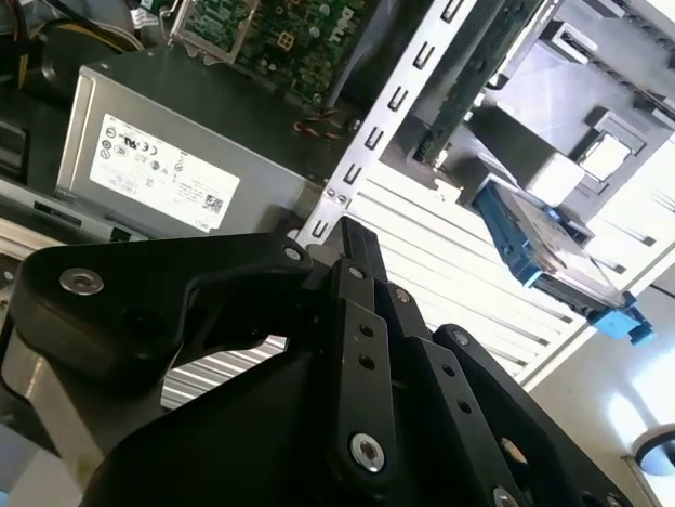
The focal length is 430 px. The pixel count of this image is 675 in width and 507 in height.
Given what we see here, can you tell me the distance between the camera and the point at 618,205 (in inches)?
16.59

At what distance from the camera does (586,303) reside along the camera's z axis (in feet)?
0.966

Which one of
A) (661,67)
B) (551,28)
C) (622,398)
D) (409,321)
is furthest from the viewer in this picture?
(622,398)

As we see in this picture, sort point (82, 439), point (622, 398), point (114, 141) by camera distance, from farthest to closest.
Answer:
point (622, 398), point (114, 141), point (82, 439)

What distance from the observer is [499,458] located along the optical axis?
0.072m

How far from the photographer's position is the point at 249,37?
33.1 cm

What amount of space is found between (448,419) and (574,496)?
1.00 inches

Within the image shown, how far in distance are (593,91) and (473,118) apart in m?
0.101

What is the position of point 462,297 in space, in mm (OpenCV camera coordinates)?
(141, 49, 481)

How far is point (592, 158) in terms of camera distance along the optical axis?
0.377m

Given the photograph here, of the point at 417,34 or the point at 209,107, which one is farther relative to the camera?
the point at 209,107

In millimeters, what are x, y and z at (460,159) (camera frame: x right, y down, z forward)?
(113, -86, 393)

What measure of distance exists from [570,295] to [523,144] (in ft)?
0.356

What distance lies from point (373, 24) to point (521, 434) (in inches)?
7.48

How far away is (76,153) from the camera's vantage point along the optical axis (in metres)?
0.240

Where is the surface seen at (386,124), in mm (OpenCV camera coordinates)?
(25, -65, 214)

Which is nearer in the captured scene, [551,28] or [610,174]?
[551,28]

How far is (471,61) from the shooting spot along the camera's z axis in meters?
0.327

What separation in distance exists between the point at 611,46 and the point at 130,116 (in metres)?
0.361

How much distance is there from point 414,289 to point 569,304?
196mm

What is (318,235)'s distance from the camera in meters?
0.248

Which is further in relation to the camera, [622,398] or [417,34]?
[622,398]

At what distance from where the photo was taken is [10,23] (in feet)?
0.980
